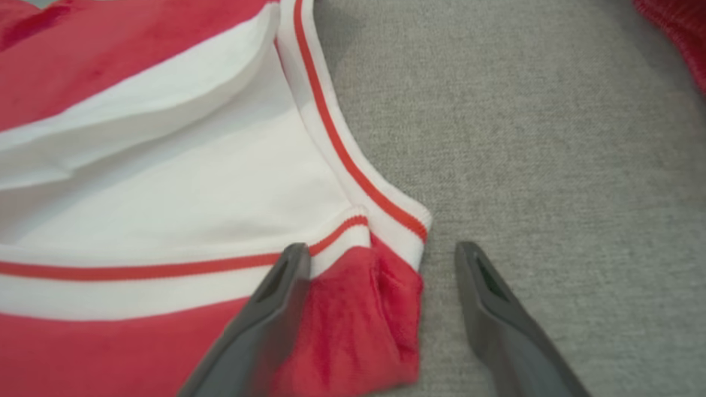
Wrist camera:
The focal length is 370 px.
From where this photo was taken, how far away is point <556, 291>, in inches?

3.6

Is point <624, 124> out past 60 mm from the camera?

Yep

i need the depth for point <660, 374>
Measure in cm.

7.7

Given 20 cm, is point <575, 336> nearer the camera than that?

Yep

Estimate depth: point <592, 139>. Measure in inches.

4.7

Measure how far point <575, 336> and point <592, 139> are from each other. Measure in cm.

6.7

